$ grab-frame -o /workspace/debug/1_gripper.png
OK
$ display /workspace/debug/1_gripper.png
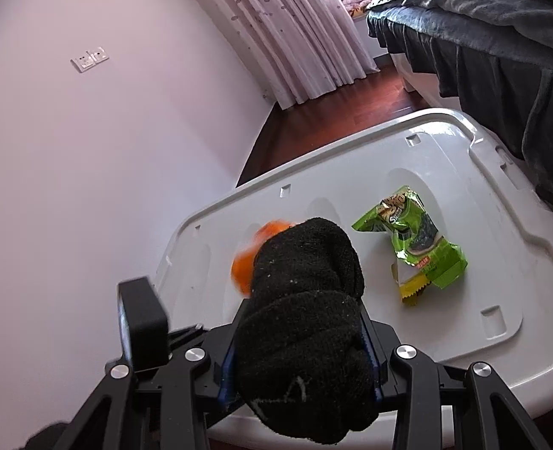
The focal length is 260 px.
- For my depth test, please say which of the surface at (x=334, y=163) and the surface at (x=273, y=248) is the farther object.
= surface at (x=334, y=163)
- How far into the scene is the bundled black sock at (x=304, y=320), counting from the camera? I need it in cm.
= 7.7
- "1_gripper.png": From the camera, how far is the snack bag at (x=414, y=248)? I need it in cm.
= 19.7
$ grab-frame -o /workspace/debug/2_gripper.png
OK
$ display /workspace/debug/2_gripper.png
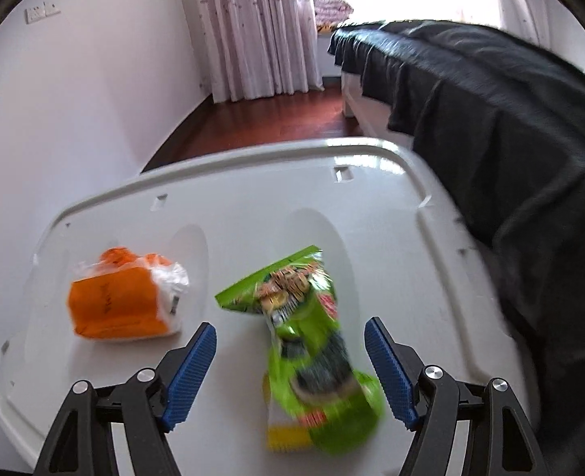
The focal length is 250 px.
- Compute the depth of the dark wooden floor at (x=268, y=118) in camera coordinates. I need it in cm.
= 137.0
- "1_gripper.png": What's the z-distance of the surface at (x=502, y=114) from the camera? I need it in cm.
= 22.9
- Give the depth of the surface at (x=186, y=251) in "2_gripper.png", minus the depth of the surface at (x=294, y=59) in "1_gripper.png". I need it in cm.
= -140.0
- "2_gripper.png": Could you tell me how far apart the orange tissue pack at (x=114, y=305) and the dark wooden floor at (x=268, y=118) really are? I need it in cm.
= 143.6
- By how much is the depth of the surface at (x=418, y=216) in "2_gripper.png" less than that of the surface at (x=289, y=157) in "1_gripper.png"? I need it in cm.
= 119.4
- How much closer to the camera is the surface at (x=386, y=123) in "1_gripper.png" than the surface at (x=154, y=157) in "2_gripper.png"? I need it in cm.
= 65.8
